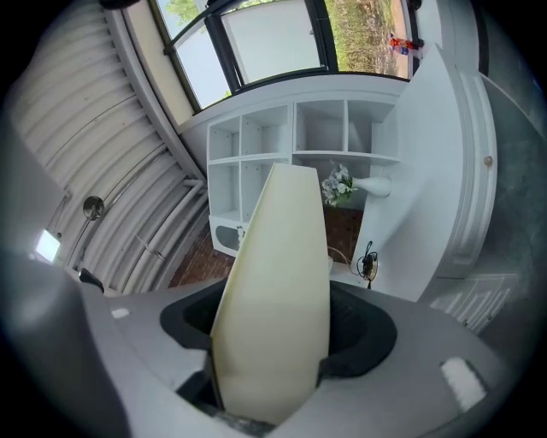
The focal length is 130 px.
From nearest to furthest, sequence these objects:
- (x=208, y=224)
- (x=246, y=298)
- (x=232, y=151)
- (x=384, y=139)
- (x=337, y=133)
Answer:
(x=246, y=298), (x=384, y=139), (x=337, y=133), (x=232, y=151), (x=208, y=224)

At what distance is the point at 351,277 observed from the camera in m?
0.679

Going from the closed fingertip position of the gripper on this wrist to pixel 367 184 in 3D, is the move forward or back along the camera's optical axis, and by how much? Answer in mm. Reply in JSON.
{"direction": "forward", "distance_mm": 427}

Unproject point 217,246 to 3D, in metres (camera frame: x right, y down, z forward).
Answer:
(-0.474, 0.239, 0.981)

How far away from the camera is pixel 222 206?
1.016 m

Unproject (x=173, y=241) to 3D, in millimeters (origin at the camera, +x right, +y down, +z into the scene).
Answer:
(-1081, 257, 1148)

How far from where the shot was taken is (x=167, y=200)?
1.356 m

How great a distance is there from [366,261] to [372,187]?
40.2 cm

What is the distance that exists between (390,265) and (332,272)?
1.280 ft

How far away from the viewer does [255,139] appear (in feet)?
2.571

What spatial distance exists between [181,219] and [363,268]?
5.671 ft

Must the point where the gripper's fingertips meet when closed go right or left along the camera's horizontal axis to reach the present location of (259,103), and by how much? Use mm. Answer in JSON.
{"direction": "left", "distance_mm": 106}

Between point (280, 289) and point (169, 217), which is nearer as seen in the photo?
point (280, 289)

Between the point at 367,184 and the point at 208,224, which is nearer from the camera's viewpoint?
the point at 367,184

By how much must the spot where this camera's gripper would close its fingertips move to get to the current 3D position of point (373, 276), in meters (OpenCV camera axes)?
(0.498, 0.244, 0.414)

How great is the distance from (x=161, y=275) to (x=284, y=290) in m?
1.688

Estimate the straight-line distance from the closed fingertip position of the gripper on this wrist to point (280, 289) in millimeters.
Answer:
40

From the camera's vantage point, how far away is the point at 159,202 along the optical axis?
1.245 m

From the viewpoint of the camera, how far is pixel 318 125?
0.682m

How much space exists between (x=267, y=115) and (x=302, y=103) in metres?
0.222

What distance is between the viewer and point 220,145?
86.9 centimetres

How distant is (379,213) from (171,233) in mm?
1838

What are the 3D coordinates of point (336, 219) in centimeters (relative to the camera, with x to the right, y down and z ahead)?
(57.9, 1.9, 116.7)

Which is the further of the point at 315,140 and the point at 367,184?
the point at 315,140

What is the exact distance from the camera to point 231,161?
73.7 centimetres

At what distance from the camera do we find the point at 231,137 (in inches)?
36.92

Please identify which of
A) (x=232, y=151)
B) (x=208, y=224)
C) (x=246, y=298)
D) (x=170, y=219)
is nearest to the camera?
(x=246, y=298)
